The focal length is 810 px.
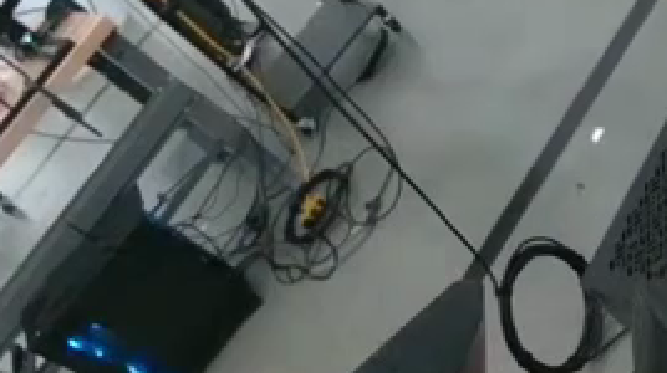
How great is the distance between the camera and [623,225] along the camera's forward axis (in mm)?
1040

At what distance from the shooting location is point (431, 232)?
7.385ft

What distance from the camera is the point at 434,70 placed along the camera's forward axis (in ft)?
8.873

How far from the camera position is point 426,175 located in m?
2.418

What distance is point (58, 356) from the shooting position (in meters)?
2.458

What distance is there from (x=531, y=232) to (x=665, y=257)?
1.027m

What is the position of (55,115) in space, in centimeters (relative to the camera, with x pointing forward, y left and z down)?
(262.9, 81.1, -21.5)

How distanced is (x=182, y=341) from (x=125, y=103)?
816 mm

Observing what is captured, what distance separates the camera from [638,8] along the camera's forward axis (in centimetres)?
216.2

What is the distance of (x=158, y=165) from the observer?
2.930 metres

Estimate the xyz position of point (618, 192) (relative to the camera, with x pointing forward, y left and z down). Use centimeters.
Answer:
(184.8, -68.4, 1.4)

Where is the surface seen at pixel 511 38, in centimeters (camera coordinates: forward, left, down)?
(250.8, -57.0, -47.3)

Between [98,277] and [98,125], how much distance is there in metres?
0.570

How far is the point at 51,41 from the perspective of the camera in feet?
8.670

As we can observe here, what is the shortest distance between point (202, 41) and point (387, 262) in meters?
1.037

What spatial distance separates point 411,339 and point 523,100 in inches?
89.82

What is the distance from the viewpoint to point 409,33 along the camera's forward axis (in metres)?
2.960
